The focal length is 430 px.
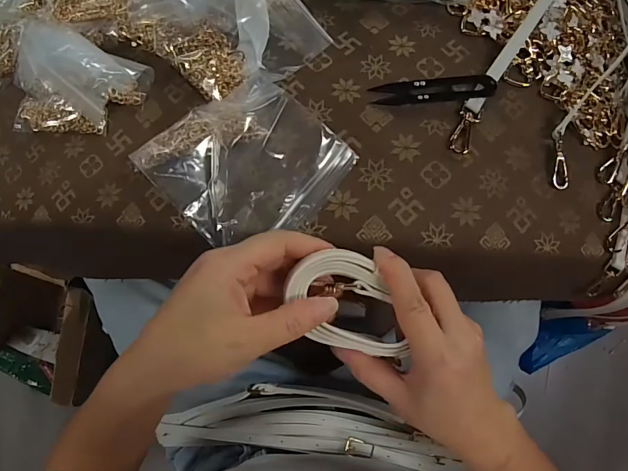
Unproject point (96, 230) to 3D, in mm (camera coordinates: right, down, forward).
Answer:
(-179, -5, 320)

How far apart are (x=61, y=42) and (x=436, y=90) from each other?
334 mm

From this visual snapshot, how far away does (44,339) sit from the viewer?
0.955 m

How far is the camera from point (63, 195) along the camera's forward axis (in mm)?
323

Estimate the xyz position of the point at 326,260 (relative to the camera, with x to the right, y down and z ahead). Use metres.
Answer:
(0.008, 0.015, 0.252)

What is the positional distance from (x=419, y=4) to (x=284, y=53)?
133 mm

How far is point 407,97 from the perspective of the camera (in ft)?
1.060

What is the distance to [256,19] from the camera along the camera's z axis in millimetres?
322

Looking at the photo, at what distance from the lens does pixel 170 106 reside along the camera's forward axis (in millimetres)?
335

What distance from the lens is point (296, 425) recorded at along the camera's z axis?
38.3 cm

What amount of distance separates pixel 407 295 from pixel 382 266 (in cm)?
2.3

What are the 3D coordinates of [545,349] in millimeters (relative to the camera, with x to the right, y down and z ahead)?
(608, 285, 958)

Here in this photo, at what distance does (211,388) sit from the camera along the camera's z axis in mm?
463

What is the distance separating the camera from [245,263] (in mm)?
231

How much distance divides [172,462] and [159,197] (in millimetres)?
348

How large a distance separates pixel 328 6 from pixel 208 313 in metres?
0.283

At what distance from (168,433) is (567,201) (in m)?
0.490

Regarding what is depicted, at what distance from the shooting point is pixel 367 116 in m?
0.322
